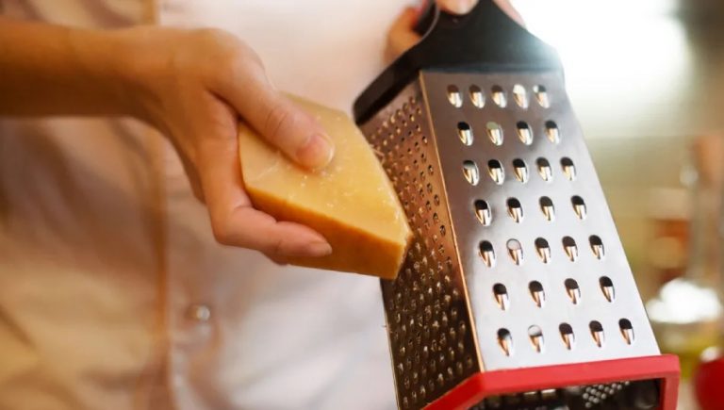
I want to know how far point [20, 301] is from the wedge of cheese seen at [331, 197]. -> around 236 mm
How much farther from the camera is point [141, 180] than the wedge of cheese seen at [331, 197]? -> around 135 mm
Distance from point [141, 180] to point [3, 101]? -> around 91 mm
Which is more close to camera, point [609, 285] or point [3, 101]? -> point [609, 285]
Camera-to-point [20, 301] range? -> around 673 mm
